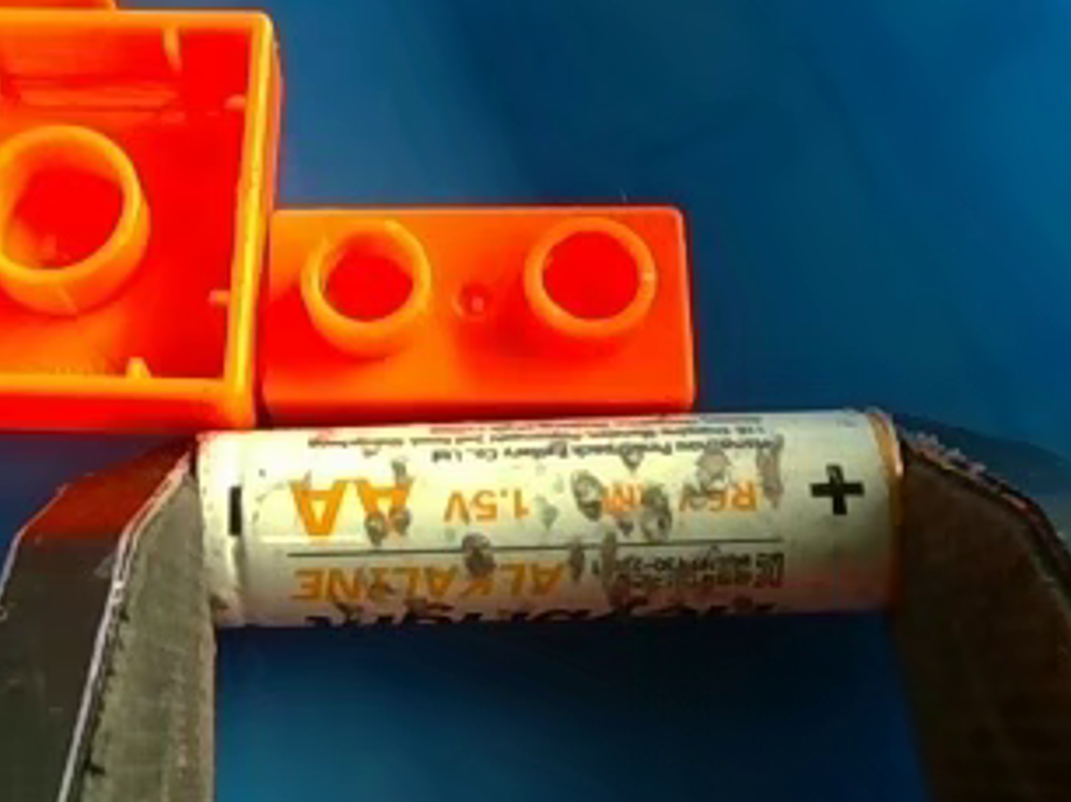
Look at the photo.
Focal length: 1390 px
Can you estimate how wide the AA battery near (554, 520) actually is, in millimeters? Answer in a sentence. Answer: For the AA battery near (554, 520), the width is 13 millimeters.
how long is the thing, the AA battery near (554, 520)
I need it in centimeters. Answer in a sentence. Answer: The object referred to as the AA battery near (554, 520) is roughly 4.7 centimeters long.
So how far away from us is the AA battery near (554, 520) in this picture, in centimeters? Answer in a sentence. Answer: The AA battery near (554, 520) is at a depth of 9.5 centimeters.
